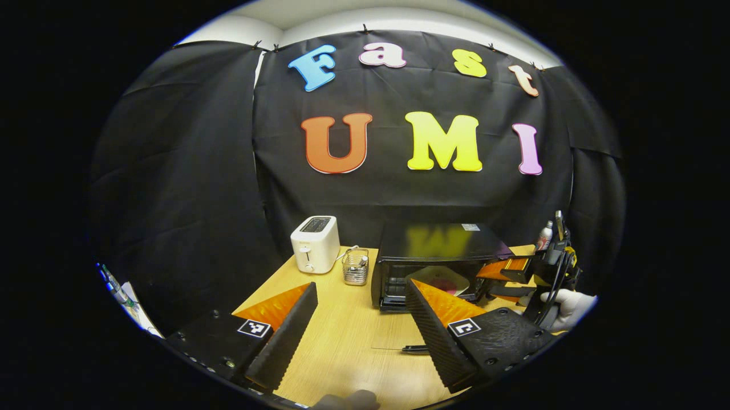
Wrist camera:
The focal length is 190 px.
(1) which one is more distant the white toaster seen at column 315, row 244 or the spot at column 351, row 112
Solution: the spot at column 351, row 112
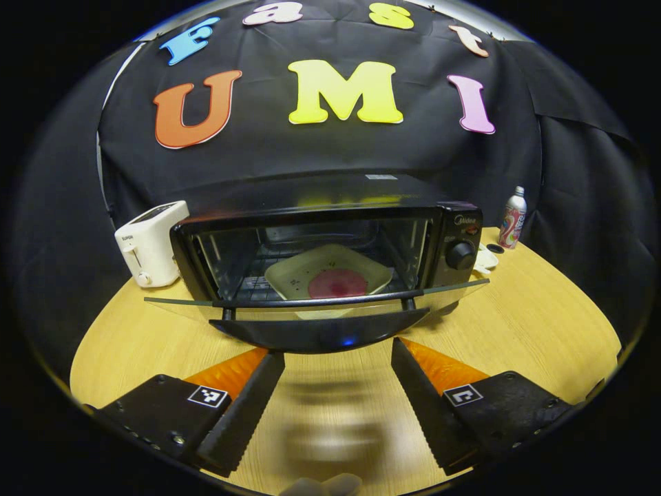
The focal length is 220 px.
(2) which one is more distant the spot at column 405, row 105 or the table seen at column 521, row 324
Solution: the spot at column 405, row 105
